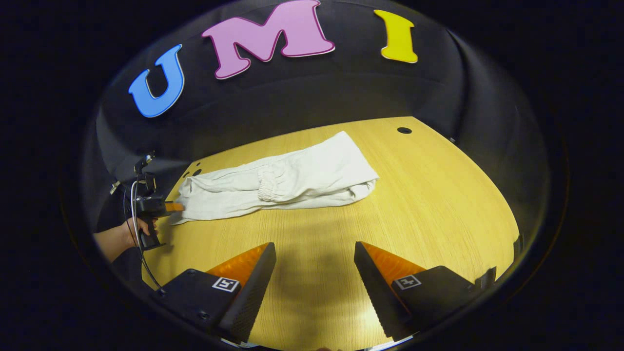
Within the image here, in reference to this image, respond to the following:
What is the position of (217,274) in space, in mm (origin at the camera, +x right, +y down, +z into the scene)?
(-68, 76, 76)

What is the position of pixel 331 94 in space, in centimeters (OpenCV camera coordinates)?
(6.1, -32.1, 45.1)

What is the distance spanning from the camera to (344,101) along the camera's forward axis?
1.568 feet

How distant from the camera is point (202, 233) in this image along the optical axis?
0.314 metres

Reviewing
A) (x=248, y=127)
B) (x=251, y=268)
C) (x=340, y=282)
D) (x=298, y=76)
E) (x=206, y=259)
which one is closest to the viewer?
(x=251, y=268)

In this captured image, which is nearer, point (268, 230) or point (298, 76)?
point (268, 230)

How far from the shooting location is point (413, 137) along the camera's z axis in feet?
1.459

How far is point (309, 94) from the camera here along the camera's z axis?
441 millimetres

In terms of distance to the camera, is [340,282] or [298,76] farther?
[298,76]

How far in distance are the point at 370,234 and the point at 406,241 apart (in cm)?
7.1

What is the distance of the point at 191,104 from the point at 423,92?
0.894 metres

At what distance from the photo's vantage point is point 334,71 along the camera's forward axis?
14.64 inches

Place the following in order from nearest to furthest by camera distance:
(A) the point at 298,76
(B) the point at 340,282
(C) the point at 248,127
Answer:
(B) the point at 340,282, (A) the point at 298,76, (C) the point at 248,127

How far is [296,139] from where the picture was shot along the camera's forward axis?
559 mm

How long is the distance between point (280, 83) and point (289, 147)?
0.826 ft

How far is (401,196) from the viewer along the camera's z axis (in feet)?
0.987

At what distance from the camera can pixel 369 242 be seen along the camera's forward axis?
0.806 ft

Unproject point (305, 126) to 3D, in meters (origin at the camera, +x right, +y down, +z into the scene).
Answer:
(-0.028, -0.230, 0.566)

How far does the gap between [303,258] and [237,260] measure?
0.172 metres

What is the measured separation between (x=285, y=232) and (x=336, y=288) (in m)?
0.158

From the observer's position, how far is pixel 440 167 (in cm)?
32.6

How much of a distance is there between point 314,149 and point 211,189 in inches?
13.86

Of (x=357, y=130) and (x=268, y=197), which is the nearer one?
(x=268, y=197)
